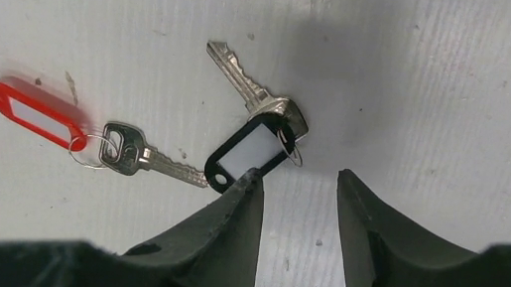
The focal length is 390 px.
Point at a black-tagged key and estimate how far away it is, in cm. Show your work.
Pixel: (255, 147)
Endpoints: (235, 134), (264, 174)
Size in the image = √((264 − 235)² + (174 − 134)²) = 49 px
Real size ≈ 2.2 cm
Depth = focal length × real size / size in the image = 390 × 2.2 / 49 = 17.5 cm
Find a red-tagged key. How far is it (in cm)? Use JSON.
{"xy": [26, 110], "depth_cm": 17.4}
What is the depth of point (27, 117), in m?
0.18
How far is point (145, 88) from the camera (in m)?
0.16
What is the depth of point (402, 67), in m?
0.15
